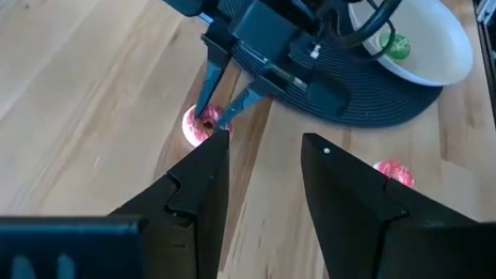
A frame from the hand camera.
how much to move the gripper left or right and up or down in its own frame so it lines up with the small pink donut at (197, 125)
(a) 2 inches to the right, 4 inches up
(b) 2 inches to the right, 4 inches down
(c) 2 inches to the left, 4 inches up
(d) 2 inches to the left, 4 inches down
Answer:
(d)
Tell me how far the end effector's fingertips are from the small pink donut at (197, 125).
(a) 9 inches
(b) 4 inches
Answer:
(a)
